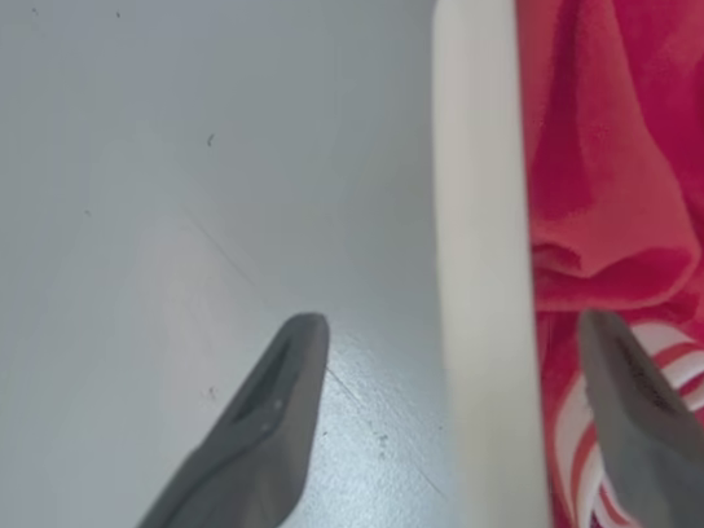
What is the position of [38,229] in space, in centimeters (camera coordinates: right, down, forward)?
(-11.6, -1.3, 26.1)

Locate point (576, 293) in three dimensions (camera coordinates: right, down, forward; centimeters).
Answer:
(4.2, 0.6, 11.5)

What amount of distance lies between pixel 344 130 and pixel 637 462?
0.189m

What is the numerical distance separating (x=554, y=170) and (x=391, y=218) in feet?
0.460

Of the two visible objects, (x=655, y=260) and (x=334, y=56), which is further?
(x=334, y=56)

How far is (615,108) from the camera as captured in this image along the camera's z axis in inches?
3.98

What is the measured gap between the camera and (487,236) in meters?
0.076

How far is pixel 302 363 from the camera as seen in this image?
92 mm

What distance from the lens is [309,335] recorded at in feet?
0.317

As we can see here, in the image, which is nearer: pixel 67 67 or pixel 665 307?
pixel 665 307

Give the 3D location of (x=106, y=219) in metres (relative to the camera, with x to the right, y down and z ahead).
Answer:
(-0.091, -0.017, 0.257)

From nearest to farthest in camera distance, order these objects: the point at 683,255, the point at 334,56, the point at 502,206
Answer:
the point at 502,206, the point at 683,255, the point at 334,56

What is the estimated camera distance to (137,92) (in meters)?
0.252

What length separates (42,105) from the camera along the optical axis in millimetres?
257

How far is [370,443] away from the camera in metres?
0.248

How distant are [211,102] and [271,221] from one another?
0.050 meters

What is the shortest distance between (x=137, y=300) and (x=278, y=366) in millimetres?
181

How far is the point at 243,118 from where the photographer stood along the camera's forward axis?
0.812ft

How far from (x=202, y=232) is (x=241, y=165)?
0.097 ft

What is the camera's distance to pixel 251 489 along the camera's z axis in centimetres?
7.8

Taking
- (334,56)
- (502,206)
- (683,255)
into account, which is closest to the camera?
(502,206)

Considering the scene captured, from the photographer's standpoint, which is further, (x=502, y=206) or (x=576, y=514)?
(x=576, y=514)

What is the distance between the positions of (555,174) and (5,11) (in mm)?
236
